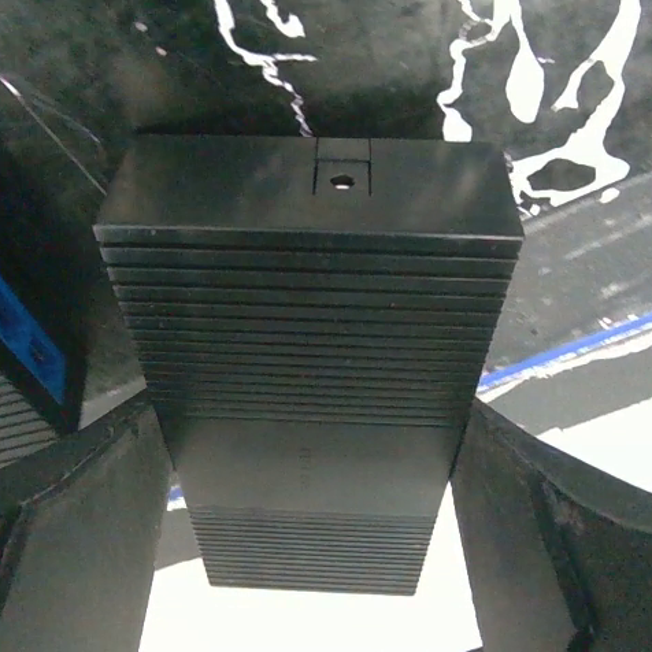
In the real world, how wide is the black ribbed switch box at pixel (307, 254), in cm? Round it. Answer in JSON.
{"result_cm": 6}

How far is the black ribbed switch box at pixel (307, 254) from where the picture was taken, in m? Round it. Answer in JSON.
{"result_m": 0.09}

